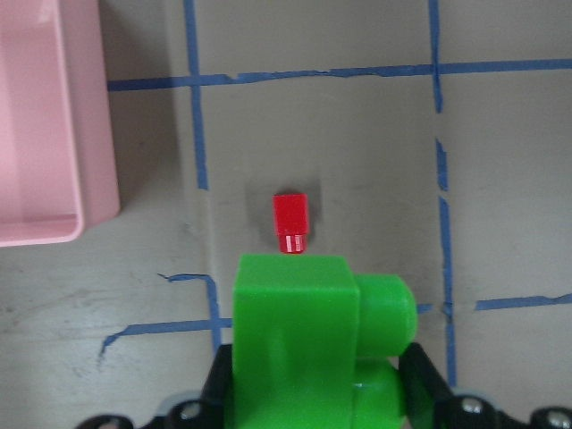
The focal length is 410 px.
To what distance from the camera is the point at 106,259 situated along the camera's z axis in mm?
405

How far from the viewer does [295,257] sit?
0.490 ft

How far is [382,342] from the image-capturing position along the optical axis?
0.448 feet

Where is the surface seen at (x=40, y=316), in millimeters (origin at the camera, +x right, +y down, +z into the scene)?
(-248, 104, 407)

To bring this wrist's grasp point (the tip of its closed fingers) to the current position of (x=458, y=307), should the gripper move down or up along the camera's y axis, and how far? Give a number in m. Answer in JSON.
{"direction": "down", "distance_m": 0.038}

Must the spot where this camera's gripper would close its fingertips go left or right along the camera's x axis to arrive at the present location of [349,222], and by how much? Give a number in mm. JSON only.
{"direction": "right", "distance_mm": 47}

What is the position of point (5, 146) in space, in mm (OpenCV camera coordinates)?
(-272, -63, 391)

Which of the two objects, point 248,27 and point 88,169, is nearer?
point 88,169

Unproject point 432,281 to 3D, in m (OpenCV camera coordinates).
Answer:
(0.143, 0.072, 0.420)

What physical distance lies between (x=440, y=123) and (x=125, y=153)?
0.308 metres

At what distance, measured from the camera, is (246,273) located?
134 mm

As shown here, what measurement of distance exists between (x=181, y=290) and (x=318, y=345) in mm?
308

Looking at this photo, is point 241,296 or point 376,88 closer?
point 241,296

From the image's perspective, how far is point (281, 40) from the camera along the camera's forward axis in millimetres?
395

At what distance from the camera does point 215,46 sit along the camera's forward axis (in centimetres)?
39.3

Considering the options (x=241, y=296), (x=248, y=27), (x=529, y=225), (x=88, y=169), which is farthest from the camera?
(x=529, y=225)

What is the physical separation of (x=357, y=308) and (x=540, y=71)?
0.398 metres

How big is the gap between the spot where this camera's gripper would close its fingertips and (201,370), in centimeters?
29.5

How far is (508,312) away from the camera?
42.6 cm

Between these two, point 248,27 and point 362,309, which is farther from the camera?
point 248,27

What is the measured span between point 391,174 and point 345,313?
303 millimetres

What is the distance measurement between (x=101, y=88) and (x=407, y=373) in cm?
35.5

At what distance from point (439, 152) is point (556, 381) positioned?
27.3 cm

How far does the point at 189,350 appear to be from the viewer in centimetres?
41.6

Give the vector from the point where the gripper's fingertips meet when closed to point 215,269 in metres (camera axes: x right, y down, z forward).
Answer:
(-0.086, -0.003, 0.251)

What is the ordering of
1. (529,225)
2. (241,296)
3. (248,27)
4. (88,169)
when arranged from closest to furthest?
1. (241,296)
2. (88,169)
3. (248,27)
4. (529,225)

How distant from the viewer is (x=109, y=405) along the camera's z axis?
16.39 inches
